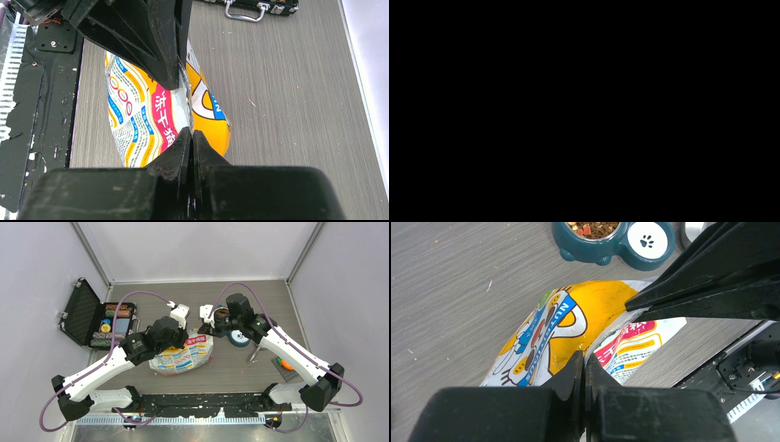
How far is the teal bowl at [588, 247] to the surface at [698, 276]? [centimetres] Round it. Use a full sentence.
From the teal bowl at [588, 247] to the surface at [698, 276] it is 31 centimetres.
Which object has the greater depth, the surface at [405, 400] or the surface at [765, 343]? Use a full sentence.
Of the surface at [405, 400] and the surface at [765, 343], the one farther from the camera is the surface at [765, 343].
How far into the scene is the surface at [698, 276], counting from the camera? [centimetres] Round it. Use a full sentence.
The surface at [698, 276] is at a depth of 10 centimetres.
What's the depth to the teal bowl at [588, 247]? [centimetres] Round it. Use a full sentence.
In this image, the depth of the teal bowl at [588, 247] is roughly 37 centimetres.
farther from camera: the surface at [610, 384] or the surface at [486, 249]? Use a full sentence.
Out of the surface at [610, 384] and the surface at [486, 249], the one further from the camera is the surface at [486, 249].
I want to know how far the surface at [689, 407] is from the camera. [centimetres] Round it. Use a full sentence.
The depth of the surface at [689, 407] is 3 centimetres.
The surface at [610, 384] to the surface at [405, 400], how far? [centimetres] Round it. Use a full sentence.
The surface at [610, 384] and the surface at [405, 400] sit about 44 centimetres from each other.
